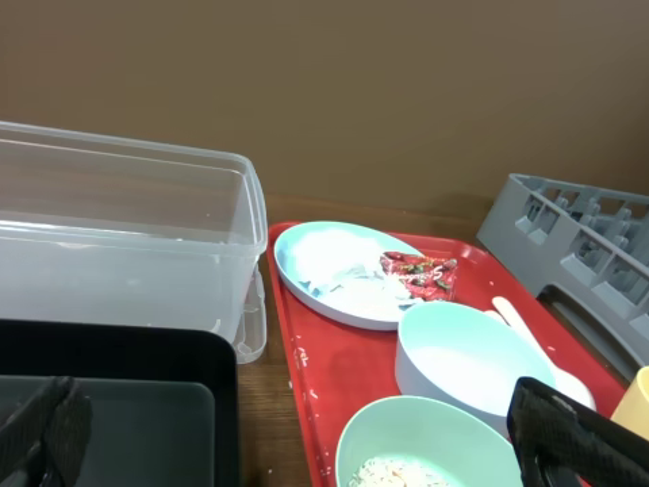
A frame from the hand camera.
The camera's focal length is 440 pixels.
Cam view up-or-down from the tool axis for the green bowl at pixel x=409, y=426: Down
the green bowl at pixel x=409, y=426 forward distance from tips along the approach axis: 129 millimetres
jaw tip to the blue plate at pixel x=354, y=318 distance: 298 millimetres
